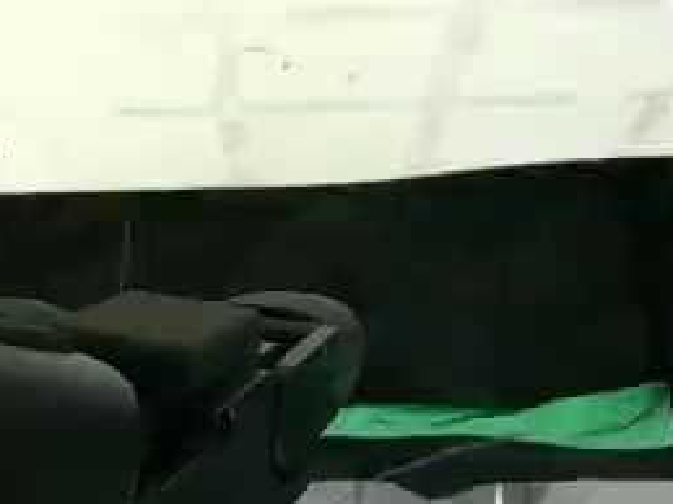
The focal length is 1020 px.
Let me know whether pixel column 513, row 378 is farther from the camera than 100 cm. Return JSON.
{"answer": false}
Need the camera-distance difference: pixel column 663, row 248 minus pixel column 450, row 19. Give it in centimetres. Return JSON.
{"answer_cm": 46.8}
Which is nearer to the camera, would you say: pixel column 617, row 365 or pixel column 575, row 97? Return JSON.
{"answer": "pixel column 575, row 97"}
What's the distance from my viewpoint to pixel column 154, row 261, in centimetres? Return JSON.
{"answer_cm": 82.5}
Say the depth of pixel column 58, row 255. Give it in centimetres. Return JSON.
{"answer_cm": 81.0}
